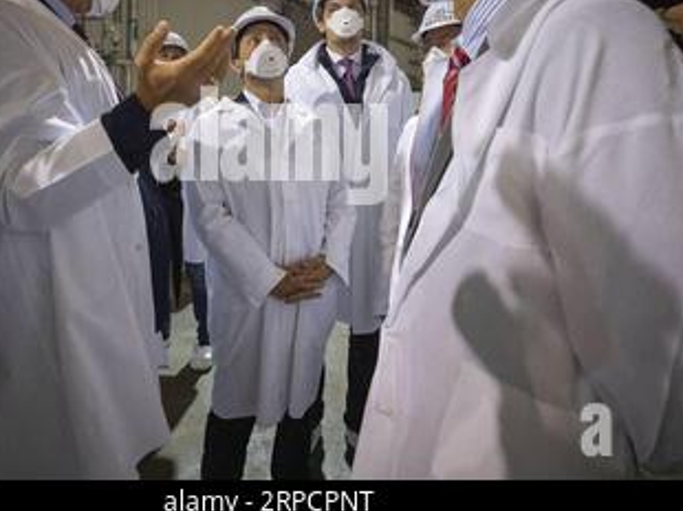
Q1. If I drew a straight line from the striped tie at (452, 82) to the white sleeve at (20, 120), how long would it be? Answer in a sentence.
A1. The straight-line distance between the striped tie at (452, 82) and the white sleeve at (20, 120) is 75.7 cm.

